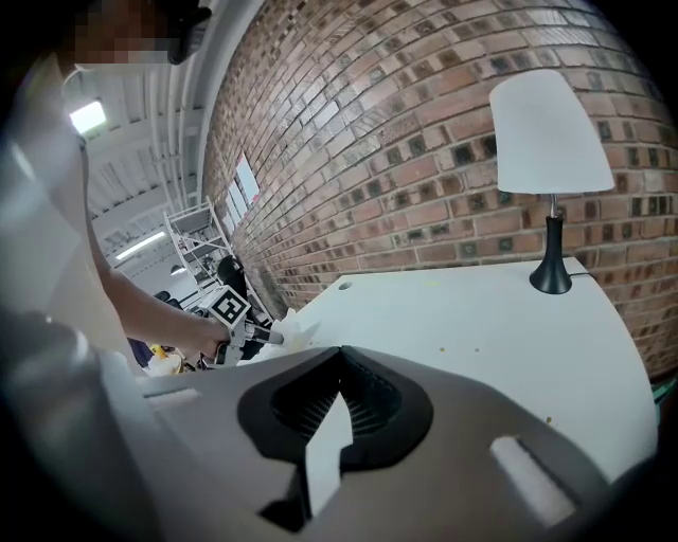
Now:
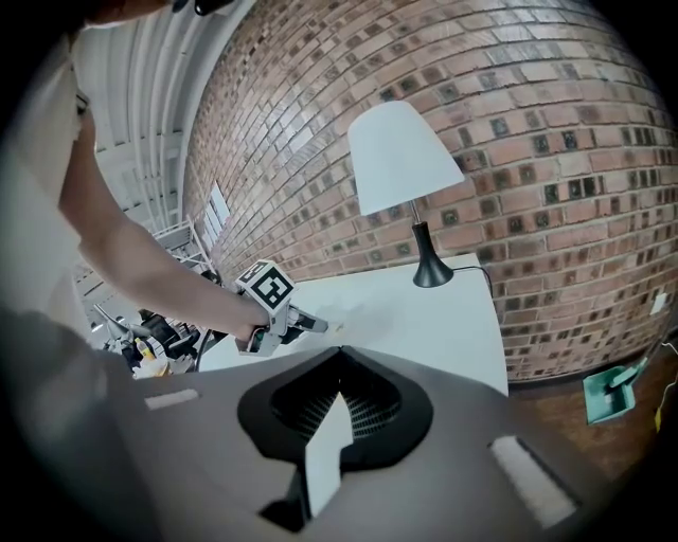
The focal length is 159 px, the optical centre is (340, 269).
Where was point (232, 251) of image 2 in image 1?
[258, 235]
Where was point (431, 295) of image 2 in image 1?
[563, 304]
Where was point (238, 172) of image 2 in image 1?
[276, 138]
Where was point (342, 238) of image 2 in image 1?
[426, 223]
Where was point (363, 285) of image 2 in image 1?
[463, 286]
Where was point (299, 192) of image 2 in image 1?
[368, 159]
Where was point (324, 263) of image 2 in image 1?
[390, 253]
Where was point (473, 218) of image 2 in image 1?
[577, 219]
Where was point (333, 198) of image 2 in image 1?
[421, 169]
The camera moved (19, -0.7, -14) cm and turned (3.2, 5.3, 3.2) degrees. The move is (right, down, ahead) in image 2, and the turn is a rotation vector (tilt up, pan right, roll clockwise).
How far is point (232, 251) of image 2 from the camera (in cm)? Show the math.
In image 1: (258, 235)
Lens distortion: too large to triangulate
Estimated depth: about 124.1 cm
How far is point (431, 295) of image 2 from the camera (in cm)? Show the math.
In image 1: (563, 304)
Lens distortion: too large to triangulate
Estimated depth: about 29.9 cm
